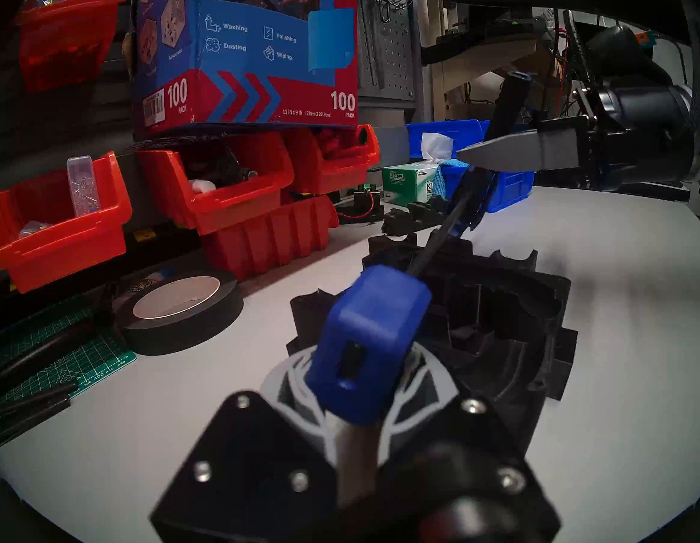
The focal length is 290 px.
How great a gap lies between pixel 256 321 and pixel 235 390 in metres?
0.08

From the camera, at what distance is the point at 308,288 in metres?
0.30

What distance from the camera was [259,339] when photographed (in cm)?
22.6

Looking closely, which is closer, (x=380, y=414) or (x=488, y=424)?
(x=488, y=424)

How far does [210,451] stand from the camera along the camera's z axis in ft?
0.20

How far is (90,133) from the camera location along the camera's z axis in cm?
27.5

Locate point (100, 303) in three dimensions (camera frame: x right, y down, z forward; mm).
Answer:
(-265, 35, 278)

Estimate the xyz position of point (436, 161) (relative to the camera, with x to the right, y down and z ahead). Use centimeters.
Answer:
(17.7, -22.3, 57.4)

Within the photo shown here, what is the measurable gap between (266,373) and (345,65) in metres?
0.29

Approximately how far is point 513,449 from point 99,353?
30.2cm

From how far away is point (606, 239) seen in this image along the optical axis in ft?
1.07

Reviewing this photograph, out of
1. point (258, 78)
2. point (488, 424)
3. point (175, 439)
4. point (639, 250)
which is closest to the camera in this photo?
point (488, 424)

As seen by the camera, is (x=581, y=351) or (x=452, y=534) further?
(x=581, y=351)

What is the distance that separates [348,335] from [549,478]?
0.11 meters

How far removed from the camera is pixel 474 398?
77 mm

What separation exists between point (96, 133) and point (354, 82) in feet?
0.98

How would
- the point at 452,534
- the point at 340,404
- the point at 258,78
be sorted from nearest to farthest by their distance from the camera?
the point at 452,534
the point at 340,404
the point at 258,78

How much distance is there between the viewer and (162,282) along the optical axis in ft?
0.95

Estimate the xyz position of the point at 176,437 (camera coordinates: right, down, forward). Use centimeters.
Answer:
(-9.6, 9.2, 14.7)

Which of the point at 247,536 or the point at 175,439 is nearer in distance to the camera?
the point at 247,536

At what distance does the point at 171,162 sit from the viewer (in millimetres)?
200

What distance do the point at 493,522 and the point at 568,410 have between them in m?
0.13

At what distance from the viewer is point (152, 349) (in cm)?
21.5
